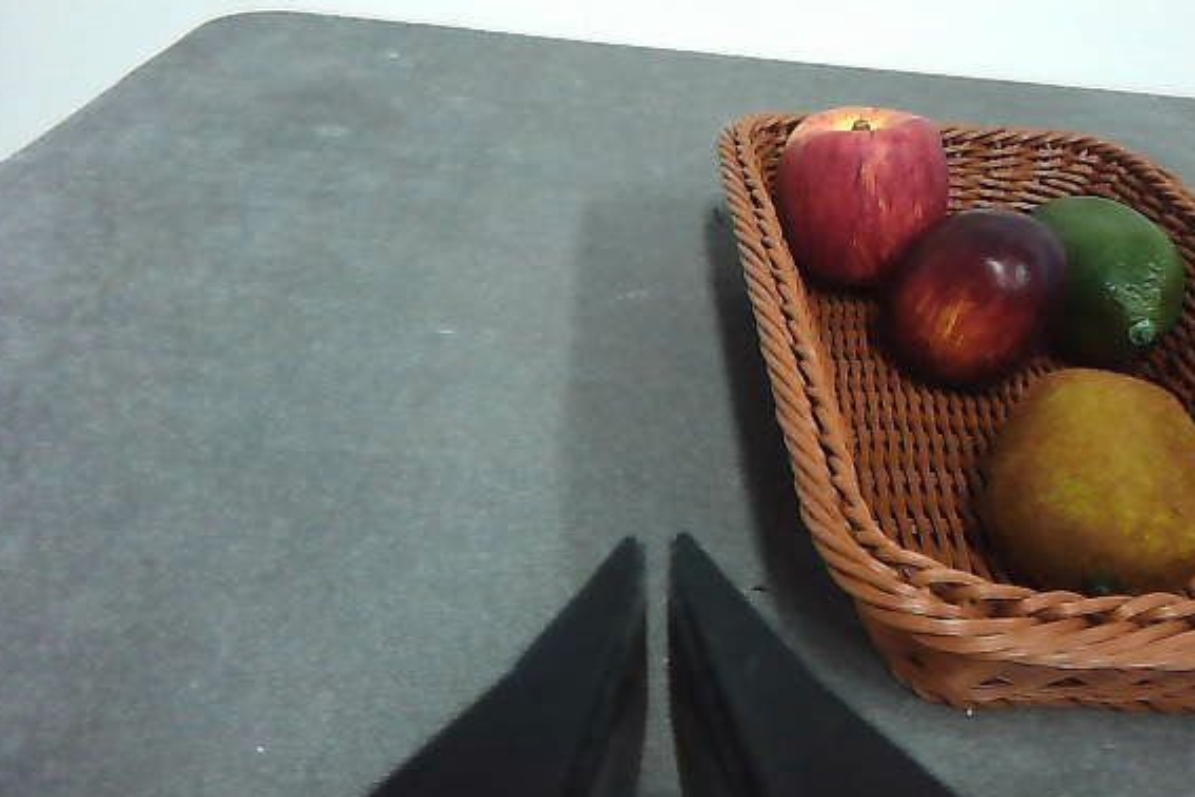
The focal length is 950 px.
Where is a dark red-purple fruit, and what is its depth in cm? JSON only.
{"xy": [974, 289], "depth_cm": 32.4}
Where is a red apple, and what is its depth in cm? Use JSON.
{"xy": [863, 190], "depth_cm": 36.5}
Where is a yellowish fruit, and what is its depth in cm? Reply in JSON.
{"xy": [1099, 479], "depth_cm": 25.0}
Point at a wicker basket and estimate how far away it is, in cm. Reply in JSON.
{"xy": [793, 355], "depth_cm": 27.0}
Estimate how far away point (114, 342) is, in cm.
34.3
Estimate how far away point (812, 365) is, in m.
0.263
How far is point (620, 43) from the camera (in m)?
0.712
